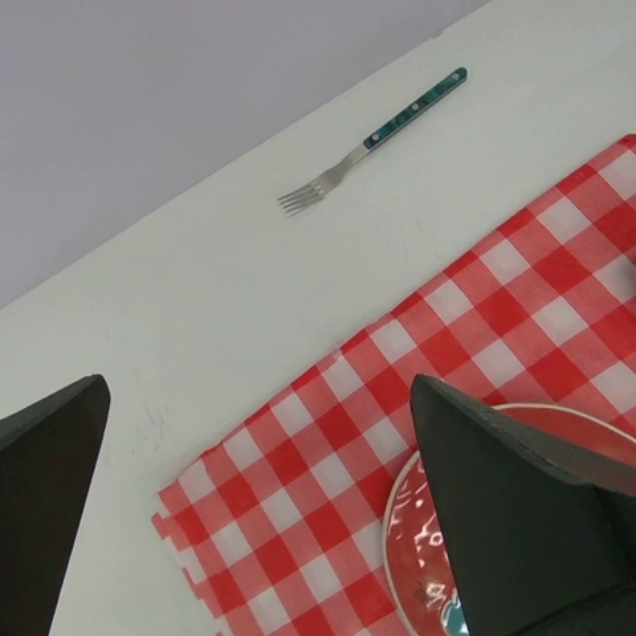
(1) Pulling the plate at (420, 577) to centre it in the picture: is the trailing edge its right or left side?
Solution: right
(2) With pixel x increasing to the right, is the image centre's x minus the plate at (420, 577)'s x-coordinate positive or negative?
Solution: negative
